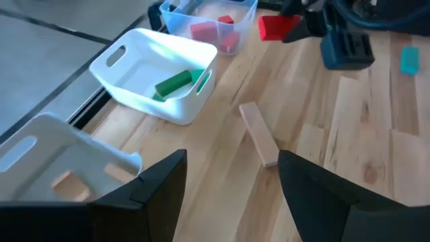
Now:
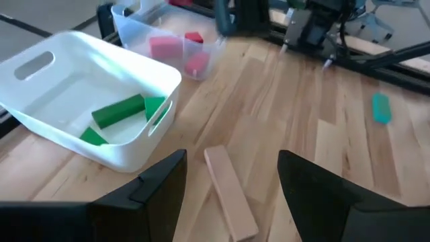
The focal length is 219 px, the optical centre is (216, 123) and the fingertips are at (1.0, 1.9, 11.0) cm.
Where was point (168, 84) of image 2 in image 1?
[207, 58]
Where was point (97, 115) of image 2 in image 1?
[158, 87]
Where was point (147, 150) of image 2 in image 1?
[197, 107]
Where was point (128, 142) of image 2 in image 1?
[184, 96]
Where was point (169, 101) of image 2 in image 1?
[209, 69]
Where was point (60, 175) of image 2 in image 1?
[139, 129]
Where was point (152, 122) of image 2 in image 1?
[197, 84]
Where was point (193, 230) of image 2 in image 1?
[234, 160]
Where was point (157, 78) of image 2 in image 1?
[198, 55]
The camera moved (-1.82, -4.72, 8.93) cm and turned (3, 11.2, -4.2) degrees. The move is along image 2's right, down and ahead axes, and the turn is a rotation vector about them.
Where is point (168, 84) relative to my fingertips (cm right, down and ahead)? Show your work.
Match in image 1: (207, 58)
Lens distortion: small
With the camera's turn undone = (207, 58) rotated by (-3, -11.2, 4.2) degrees = (168, 67)
Disparity in y = 67 - 84 = -17 px
Pixels from centre = 67 - 123 = -56 px
Depth = (focal length * move down - pixels from centre * move ahead) / disparity = (219 * (-4.72) - (-56) * 8.93) / (-17) = (-1033.68 - (-500.08)) / (-17) = -533.6 / (-17) = 31.4 cm
Right of the camera = (x - centre x) * depth / focal length = (168 - 216) * 31.4 / 219 = -6.9 cm
Down from the camera = (y - centre y) * depth / focal length = (84 - 123) * 31.4 / 219 = -5.6 cm
From the fingertips = (right, down, depth) - fingertips = (-6.9, -5.6, 31.4) - (1.0, 1.9, 11.0) = (-7.9, -7.5, 20.4) cm
Between the fingers? no
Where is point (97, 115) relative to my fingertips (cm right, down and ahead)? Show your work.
Match in image 1: (158, 87)
Lens distortion: small
With the camera's turn undone = (158, 87) rotated by (-3, -11.2, 4.2) degrees = (112, 90)
Disparity in y = 90 - 115 = -25 px
Pixels from centre = 90 - 123 = -33 px
Depth = (focal length * move down - pixels from centre * move ahead) / disparity = (219 * (-4.72) - (-33) * 8.93) / (-25) = (-1033.68 - (-294.69)) / (-25) = -738.99 / (-25) = 29.6 cm
Right of the camera ≈ -16.3 cm
Down from the camera ≈ -1.1 cm
From the fingertips = (right, down, depth) - fingertips = (-16.3, -1.1, 29.6) - (1.0, 1.9, 11.0) = (-17.3, -3.0, 18.6) cm
Between the fingers? no
